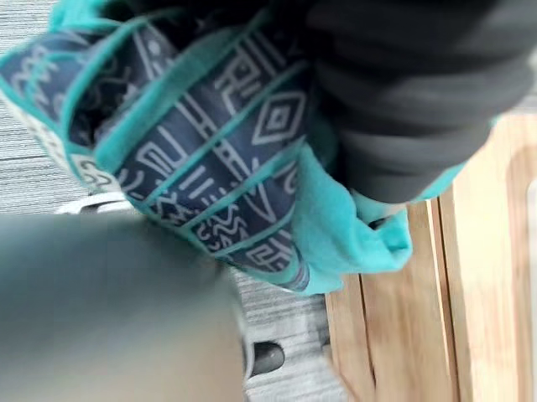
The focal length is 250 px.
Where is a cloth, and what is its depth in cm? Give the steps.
Location: (205, 126)
Edges: (165, 227), (279, 27)
Size in pixels = √((279 − 165)² + (227 − 27)²) = 230 px
Real size ≈ 5.9 cm
Depth = focal length × real size / size in pixels = 250 × 5.9 / 230 = 6.4 cm
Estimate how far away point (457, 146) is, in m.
0.064
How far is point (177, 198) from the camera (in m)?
0.066
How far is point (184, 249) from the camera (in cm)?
8.3
